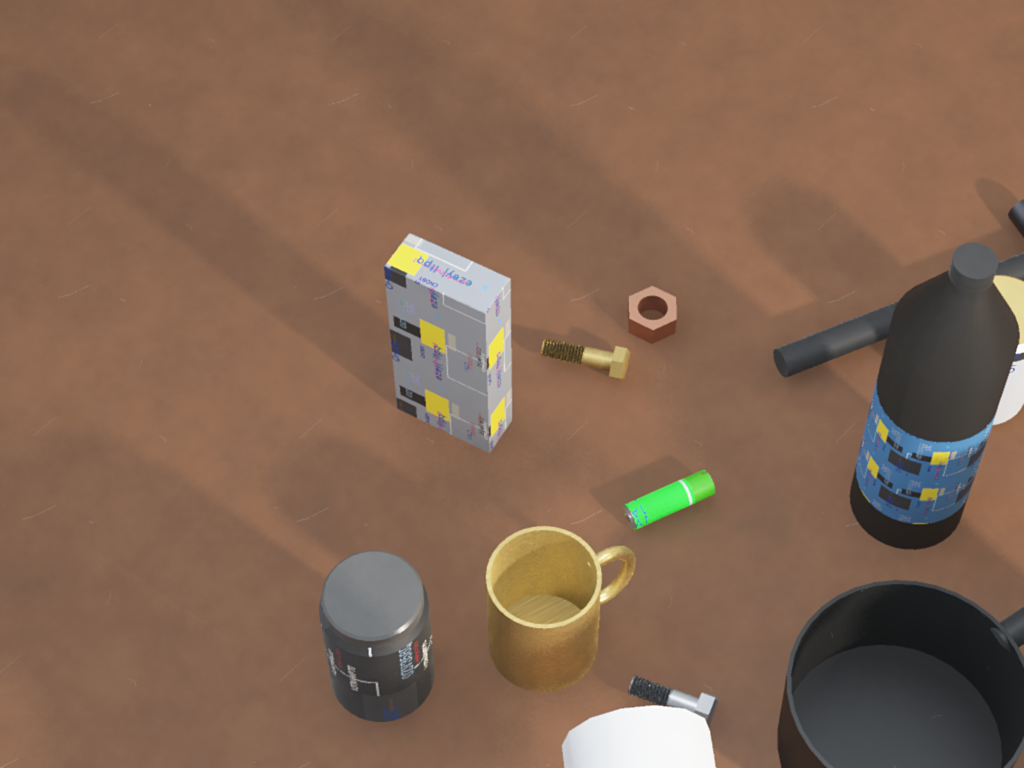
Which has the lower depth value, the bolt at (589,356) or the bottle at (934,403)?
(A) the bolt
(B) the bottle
B

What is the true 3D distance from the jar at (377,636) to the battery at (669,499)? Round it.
1 ft

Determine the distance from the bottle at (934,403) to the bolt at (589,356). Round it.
1 ft

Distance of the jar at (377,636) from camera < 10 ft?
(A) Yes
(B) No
A

